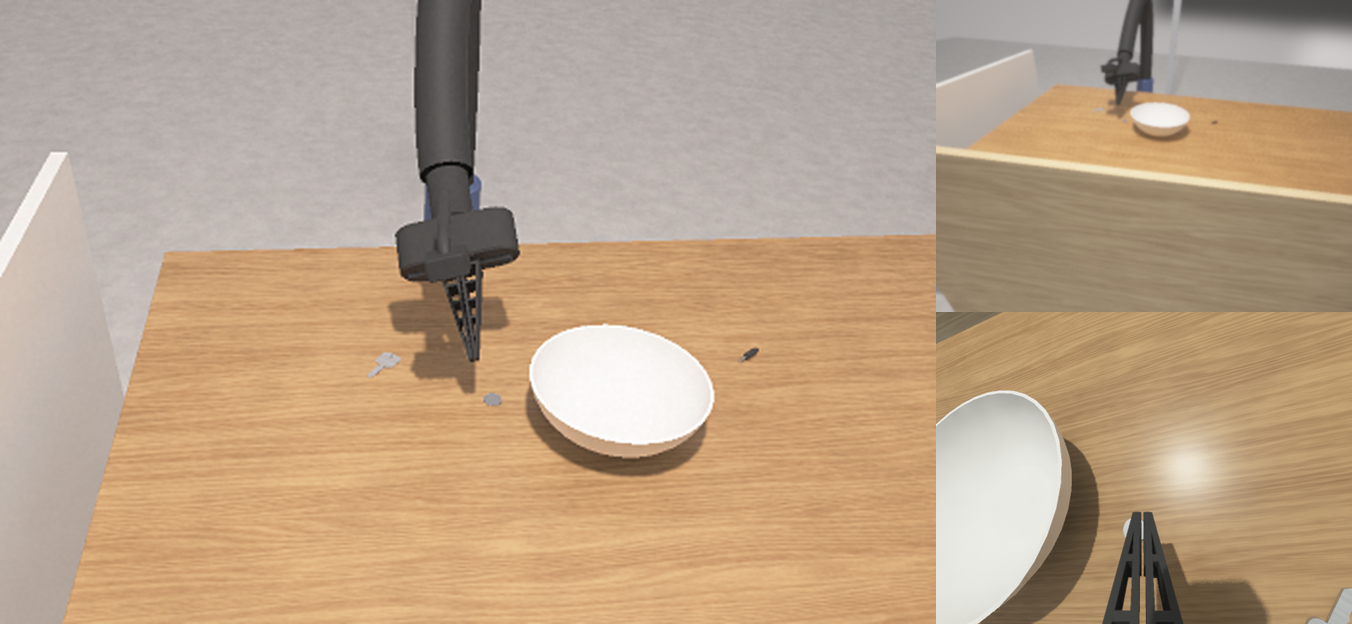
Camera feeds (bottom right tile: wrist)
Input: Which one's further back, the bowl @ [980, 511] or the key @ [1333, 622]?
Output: the bowl
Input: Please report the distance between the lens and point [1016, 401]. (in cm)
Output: 18.3 cm
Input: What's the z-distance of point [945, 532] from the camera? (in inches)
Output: 7.8 in
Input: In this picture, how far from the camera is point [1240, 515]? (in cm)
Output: 15.2 cm
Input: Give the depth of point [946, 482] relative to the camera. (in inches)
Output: 8.2 in
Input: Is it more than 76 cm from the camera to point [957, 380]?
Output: no
